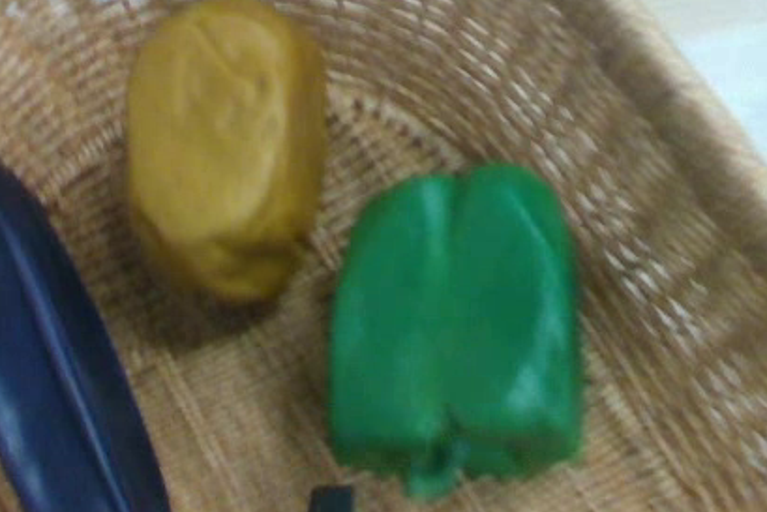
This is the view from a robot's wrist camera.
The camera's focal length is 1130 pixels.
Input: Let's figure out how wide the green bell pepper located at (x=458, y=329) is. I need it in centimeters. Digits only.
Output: 6.1
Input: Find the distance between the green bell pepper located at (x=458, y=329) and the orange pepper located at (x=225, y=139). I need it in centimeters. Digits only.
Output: 8.2
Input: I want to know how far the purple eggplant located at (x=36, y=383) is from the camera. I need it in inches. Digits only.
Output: 12.3
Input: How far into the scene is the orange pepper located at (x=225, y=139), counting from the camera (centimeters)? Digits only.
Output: 30.0
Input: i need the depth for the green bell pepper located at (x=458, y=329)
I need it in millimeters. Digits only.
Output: 274
